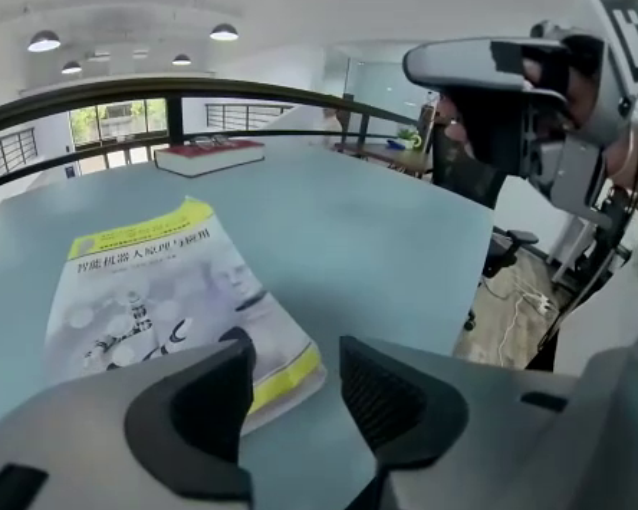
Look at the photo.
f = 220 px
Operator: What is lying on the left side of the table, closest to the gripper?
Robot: A paperback with a yellow and white cover
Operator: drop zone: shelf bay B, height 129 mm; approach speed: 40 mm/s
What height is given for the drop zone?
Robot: 129 mm
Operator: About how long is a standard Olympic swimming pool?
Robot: An Olympic swimming pool is 50 metres long.
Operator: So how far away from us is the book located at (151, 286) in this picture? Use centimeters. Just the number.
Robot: 15.8
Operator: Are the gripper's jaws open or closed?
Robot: The gripper is open.
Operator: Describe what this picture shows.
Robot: A gripper reaches over a blue-grey table with two books on it in a bright white room, with another mechanical device held at the upper right.
